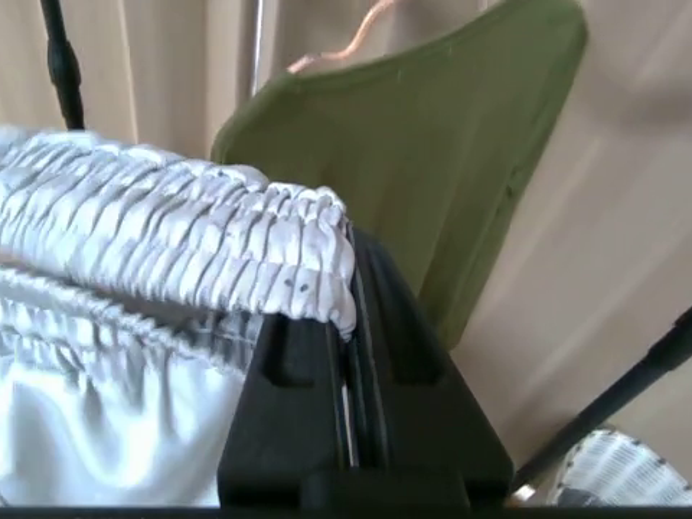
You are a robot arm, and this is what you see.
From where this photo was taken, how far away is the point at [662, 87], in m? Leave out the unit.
0.560
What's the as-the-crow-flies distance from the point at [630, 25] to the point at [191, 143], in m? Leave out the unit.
0.615
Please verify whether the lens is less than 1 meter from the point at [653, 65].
Yes
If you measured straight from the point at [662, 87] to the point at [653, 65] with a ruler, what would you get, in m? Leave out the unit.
0.029
